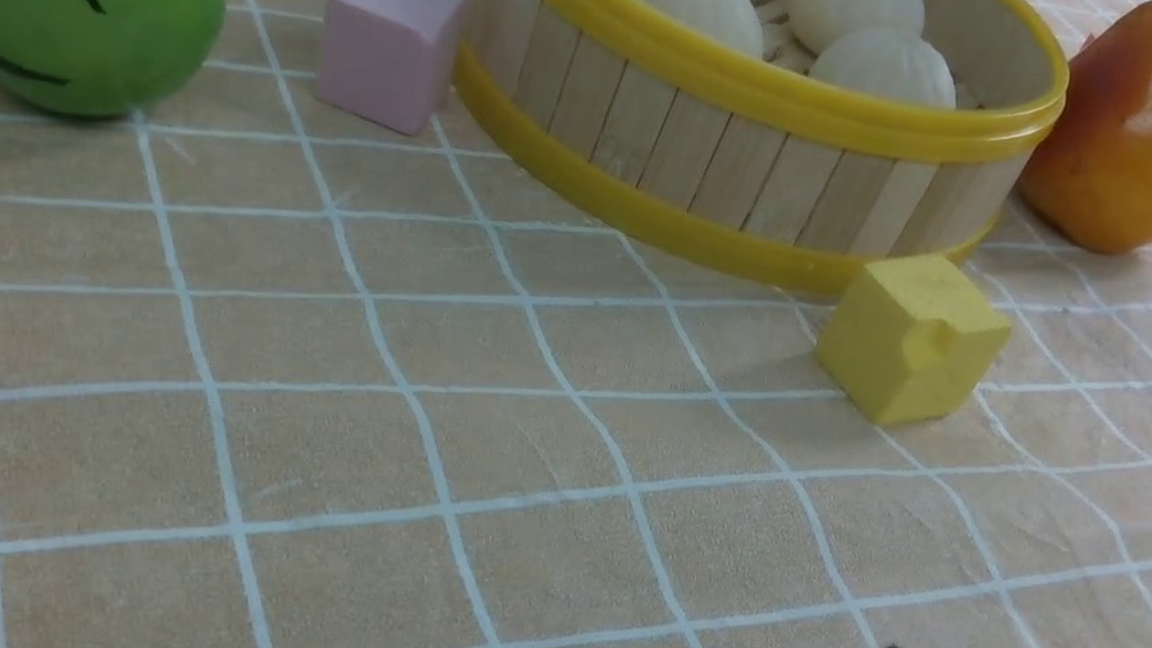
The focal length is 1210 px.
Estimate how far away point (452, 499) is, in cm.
28.3
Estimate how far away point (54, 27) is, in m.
0.302
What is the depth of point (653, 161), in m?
0.370
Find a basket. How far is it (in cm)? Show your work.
Location: (787, 179)
Edge pixels: (483, 128), (1049, 128)
Span in pixels = 1049 - 483 = 566 px
True span: about 18.1 cm
Depth = focal length * true span / span in pixels = 1210 * 18.1 / 566 = 38.7 cm
